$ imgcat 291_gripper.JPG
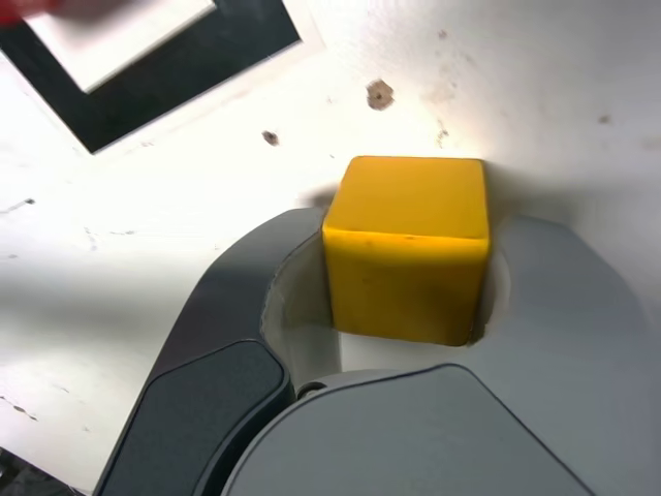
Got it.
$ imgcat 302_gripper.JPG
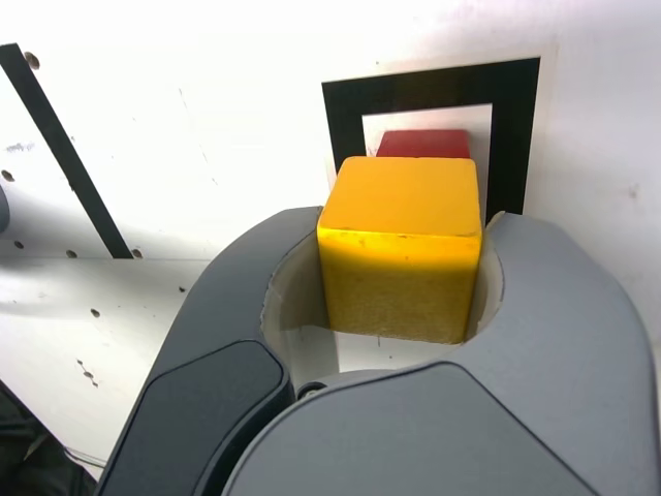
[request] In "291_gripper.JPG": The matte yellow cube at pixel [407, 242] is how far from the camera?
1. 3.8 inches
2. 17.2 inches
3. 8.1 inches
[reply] 1.
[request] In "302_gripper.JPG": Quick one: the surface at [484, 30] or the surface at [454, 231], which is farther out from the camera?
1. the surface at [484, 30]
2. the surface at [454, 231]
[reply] 1.
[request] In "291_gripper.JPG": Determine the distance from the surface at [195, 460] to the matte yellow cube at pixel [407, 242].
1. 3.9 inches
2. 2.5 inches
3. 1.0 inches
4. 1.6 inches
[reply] 2.
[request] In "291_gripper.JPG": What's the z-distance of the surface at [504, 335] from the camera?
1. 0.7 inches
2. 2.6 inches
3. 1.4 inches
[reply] 2.
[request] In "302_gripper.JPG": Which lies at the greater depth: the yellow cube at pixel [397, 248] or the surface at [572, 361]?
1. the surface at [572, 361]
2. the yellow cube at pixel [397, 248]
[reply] 2.
